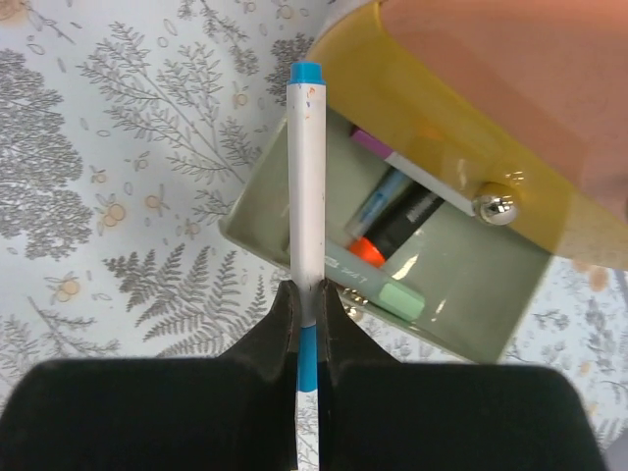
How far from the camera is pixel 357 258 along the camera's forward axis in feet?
0.893

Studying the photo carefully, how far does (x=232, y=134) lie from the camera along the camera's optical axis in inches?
11.00

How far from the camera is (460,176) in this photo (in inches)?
7.93

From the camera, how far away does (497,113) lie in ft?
0.441

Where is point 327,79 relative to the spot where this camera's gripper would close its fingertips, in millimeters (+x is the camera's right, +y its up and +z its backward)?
(7, 92, -26)

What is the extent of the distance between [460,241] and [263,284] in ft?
0.525

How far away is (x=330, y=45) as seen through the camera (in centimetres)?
15.0

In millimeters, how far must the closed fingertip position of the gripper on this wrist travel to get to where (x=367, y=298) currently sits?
136

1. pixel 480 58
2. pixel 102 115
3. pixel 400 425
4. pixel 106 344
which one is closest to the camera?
pixel 400 425

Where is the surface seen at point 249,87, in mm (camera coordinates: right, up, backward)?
(-47, 110, -278)

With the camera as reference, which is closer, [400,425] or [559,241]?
[400,425]

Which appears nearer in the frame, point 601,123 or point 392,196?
point 601,123

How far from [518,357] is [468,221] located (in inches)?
7.70

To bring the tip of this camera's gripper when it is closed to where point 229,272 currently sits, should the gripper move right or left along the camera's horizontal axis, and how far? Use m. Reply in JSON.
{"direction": "left", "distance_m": 0.064}

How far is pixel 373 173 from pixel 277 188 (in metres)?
0.091

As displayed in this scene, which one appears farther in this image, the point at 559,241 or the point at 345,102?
the point at 559,241

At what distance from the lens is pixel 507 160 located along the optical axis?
0.162 m

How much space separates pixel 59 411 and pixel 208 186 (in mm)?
260

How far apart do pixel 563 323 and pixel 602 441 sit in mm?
185

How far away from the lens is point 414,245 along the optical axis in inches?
12.32

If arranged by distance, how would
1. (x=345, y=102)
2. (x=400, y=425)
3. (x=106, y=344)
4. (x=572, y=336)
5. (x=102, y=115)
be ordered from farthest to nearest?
(x=572, y=336), (x=106, y=344), (x=102, y=115), (x=345, y=102), (x=400, y=425)

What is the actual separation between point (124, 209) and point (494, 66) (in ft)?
0.787

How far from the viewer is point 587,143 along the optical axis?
12.7 cm

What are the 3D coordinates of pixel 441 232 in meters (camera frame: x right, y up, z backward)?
(0.102, 0.006, -0.310)

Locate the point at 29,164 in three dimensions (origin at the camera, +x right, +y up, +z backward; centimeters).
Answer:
(-18.1, 4.8, -24.3)

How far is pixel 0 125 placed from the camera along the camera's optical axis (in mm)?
235

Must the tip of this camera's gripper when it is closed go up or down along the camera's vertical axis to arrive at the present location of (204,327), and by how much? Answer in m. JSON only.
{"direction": "down", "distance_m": 0.048}
